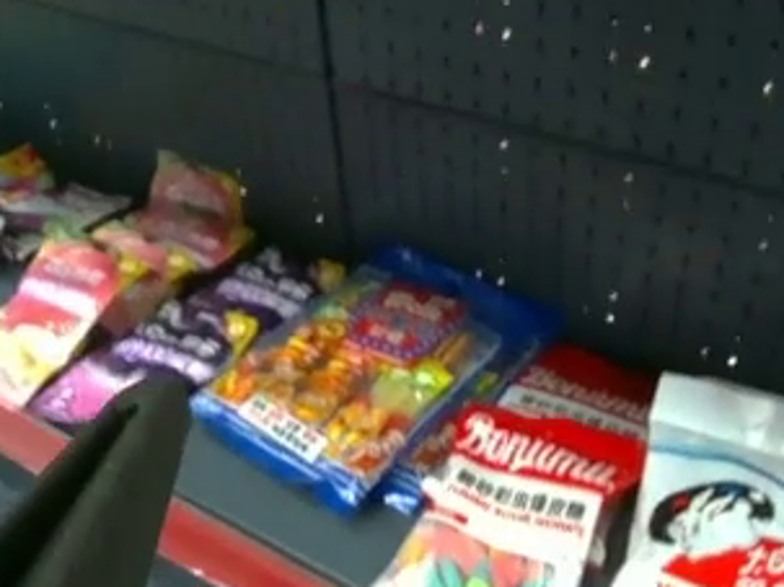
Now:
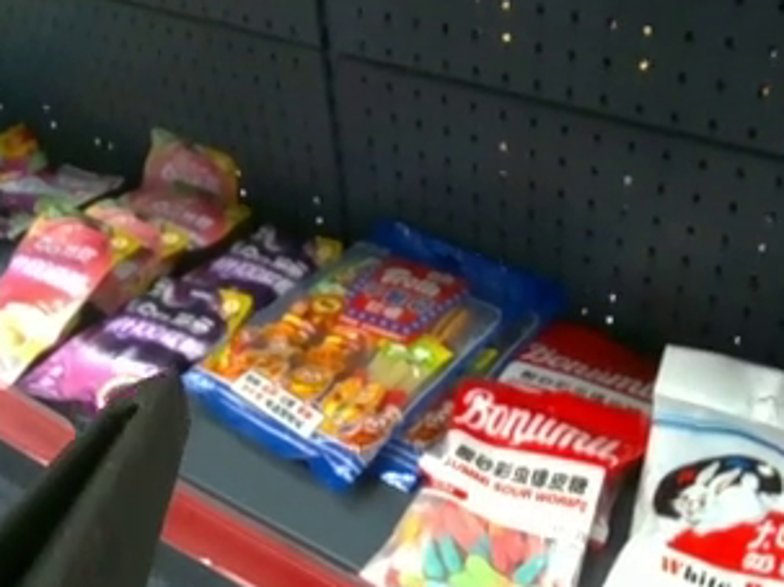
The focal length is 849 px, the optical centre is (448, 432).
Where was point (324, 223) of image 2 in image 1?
[328, 245]
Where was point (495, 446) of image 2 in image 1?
[495, 470]
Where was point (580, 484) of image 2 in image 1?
[578, 510]
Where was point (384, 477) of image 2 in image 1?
[387, 500]
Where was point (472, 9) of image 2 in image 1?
[473, 43]
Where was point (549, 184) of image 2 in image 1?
[548, 212]
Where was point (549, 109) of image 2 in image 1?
[548, 141]
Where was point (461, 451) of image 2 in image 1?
[462, 475]
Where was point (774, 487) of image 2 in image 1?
[766, 513]
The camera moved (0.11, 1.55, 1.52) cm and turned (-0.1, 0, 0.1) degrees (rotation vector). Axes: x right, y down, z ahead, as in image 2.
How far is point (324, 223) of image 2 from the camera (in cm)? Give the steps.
In image 1: (328, 245)
Lens distortion: small
With the camera's turn undone = (328, 245) rotated by (0.1, 0, -0.1) degrees = (328, 244)
Shift in y = 244 - 223 = 21 px
Pixels from centre = 244 - 432 = -188 px
Depth = (focal length * move down - pixels from centre * move ahead) / shift = (849 * 1.55 - (-188) * 1.52) / 21 = (1315.95 - (-285.76)) / 21 = 1601.71 / 21 = 76.3 cm
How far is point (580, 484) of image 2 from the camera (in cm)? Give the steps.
In image 1: (578, 510)
Lens distortion: small
With the camera's turn undone = (578, 510) rotated by (0.1, 0, -0.1) degrees = (578, 508)
Shift in y = 508 - 484 = 24 px
Pixels from centre = 508 - 432 = 76 px
Depth = (focal length * move down - pixels from centre * move ahead) / shift = (849 * 1.55 - 76 * 1.52) / 24 = (1315.95 - 115.52) / 24 = 1200.43 / 24 = 50.0 cm
